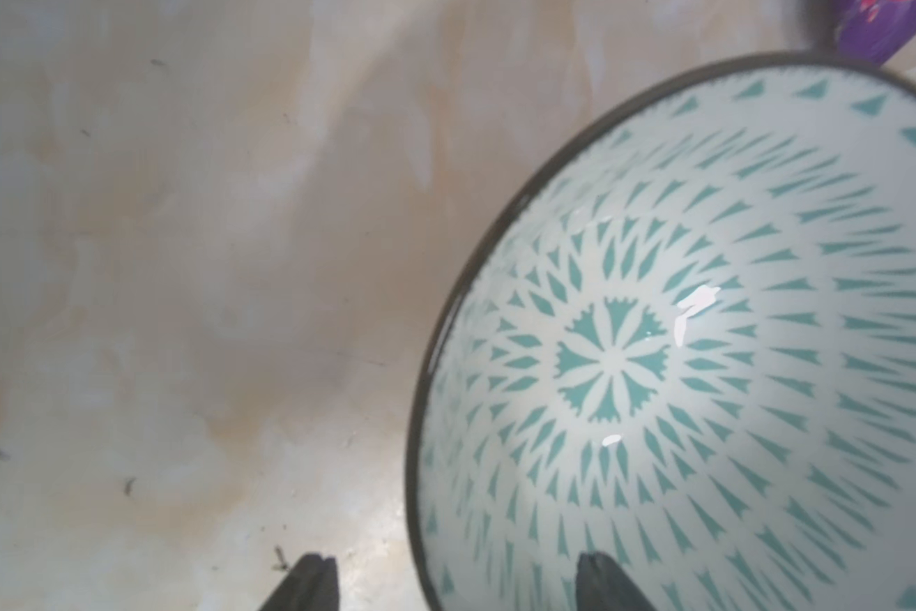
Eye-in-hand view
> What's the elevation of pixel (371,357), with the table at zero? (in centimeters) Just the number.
0.0
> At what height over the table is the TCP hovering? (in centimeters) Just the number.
3.3
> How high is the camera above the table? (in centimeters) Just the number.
11.5
